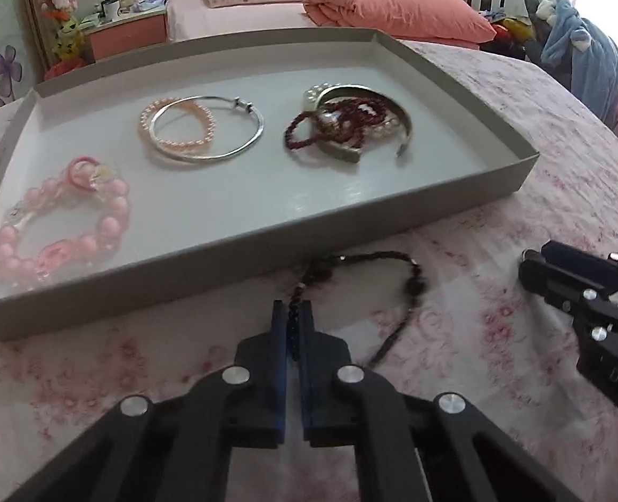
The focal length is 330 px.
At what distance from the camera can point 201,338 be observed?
0.121 meters

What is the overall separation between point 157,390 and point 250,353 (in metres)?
0.048

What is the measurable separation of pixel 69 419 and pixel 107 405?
0.066ft

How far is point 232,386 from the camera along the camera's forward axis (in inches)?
2.93

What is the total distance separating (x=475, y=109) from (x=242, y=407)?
0.237 metres

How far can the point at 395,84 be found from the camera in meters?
0.255

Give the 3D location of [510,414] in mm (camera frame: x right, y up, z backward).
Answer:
(90, -73, -111)

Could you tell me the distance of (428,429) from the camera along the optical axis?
7.0 cm

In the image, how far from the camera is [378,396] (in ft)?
0.237

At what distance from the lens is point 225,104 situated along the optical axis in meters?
0.212

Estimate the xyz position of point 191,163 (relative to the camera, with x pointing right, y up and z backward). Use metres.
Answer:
(-0.067, 0.050, -0.174)

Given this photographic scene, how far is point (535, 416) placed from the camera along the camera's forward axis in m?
0.110

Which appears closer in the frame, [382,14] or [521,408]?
[521,408]

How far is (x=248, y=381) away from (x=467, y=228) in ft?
0.476

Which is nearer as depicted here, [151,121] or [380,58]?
[151,121]

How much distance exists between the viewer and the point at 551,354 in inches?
5.01

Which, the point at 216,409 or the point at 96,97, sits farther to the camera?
the point at 96,97

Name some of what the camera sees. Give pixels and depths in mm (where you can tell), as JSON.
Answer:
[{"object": "dark beaded bracelet", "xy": [364, 281]}, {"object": "pale pink pearl bracelet", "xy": [207, 126]}, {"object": "pink bead bracelet", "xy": [64, 225]}, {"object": "silver cuff", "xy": [346, 153], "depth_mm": 180}, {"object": "shallow grey cardboard tray", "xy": [239, 252], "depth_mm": 115}]
